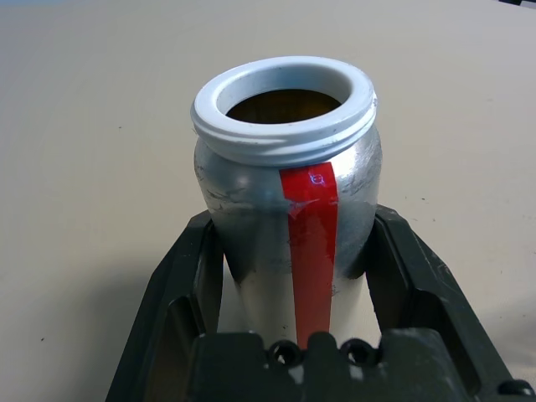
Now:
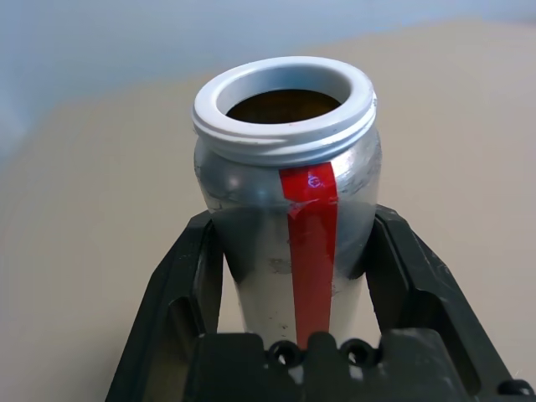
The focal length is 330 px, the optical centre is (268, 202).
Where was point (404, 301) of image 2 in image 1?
on the gripper
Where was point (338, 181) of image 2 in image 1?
moved
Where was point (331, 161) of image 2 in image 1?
moved
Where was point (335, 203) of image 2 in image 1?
on the gripper
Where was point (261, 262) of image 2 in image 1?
on the gripper
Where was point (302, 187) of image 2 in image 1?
moved
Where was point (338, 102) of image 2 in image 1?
on the gripper
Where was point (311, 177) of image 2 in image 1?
moved
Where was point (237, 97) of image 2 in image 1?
moved
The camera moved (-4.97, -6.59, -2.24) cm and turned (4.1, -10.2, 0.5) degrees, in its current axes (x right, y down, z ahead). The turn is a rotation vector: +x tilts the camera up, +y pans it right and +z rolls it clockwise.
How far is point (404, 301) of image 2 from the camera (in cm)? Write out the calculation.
In image 1: it moves with the camera, so can't triangulate
Estimated depth ≈ 7.8 cm
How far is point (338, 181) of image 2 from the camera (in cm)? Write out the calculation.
In image 1: it moved, so can't triangulate
Estimated depth ≈ 7.6 cm
